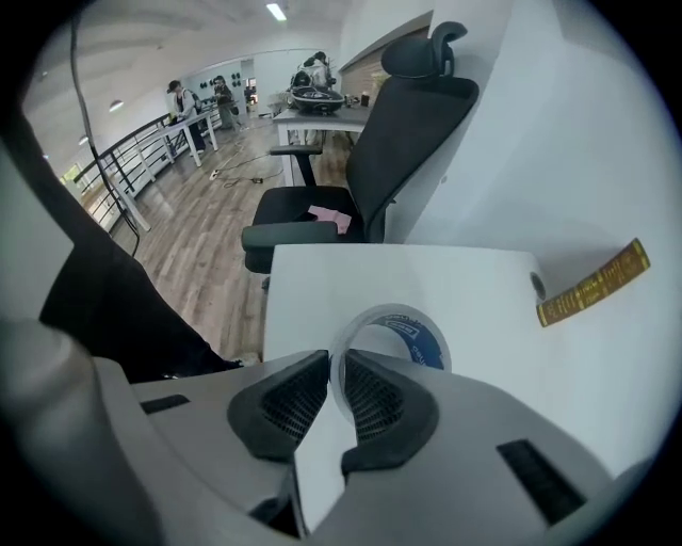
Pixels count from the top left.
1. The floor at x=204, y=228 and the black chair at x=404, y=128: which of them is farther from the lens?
the floor
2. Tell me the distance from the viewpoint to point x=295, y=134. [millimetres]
2395 millimetres
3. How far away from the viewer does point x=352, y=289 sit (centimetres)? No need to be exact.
18 centimetres
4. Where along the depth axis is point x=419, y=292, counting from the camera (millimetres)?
181 millimetres
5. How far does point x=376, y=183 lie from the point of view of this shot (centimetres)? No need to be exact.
46 centimetres
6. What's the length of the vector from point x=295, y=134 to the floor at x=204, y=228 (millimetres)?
2484 millimetres
